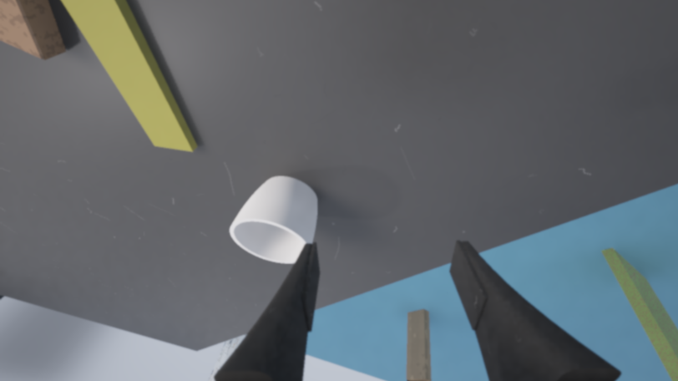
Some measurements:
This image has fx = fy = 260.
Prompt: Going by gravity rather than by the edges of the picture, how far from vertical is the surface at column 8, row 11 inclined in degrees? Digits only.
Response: 90

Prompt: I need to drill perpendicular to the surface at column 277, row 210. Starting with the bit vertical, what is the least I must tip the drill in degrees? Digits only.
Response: 87

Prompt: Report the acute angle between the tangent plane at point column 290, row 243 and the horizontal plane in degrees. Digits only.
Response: 85

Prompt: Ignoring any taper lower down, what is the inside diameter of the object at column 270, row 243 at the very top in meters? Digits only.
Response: 0.050

